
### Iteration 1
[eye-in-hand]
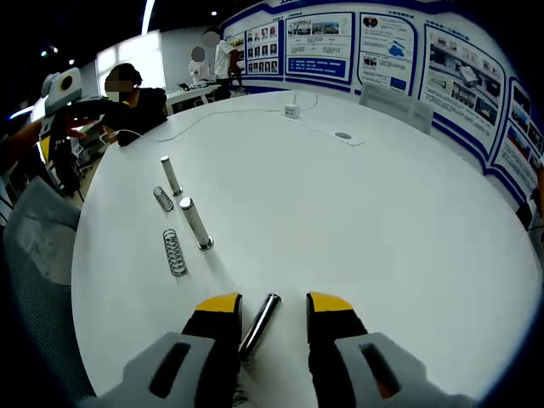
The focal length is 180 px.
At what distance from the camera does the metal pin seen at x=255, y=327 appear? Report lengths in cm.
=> ~11.0 cm

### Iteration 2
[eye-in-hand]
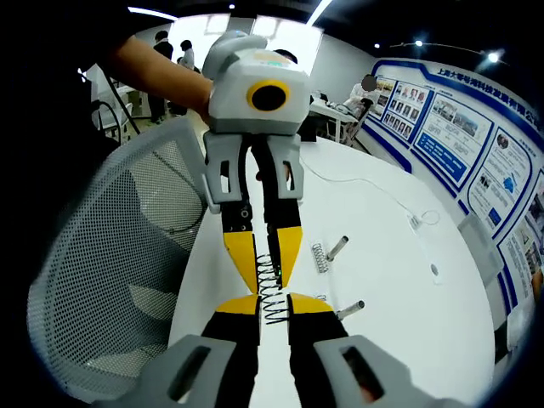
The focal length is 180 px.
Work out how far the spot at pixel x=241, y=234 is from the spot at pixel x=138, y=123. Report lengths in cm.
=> ~348.9 cm
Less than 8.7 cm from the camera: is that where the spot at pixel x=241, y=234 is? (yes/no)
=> No
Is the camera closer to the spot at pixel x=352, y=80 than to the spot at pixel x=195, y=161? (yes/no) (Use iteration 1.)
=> No

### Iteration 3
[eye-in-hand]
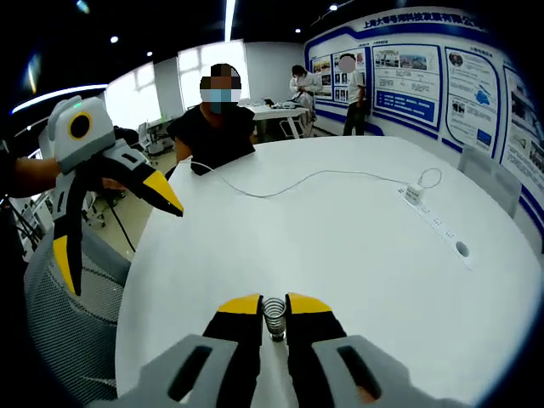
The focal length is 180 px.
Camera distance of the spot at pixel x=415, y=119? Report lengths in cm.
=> ~147.2 cm
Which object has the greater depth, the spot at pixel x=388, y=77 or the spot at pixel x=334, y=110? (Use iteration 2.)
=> The spot at pixel x=388, y=77
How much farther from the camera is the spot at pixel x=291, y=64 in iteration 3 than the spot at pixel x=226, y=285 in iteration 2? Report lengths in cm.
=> 312.5 cm
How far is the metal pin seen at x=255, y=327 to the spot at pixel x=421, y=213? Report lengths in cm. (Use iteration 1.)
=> ~25.9 cm
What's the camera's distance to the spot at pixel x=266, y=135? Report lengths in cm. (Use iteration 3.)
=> ~242.7 cm
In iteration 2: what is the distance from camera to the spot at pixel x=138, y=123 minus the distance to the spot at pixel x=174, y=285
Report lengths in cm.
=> ~187.0 cm
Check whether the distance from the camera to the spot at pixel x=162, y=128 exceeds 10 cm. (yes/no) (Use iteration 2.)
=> Yes
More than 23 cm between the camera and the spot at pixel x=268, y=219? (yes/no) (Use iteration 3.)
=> Yes
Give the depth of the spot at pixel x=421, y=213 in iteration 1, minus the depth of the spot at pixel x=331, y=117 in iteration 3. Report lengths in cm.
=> -313.3 cm
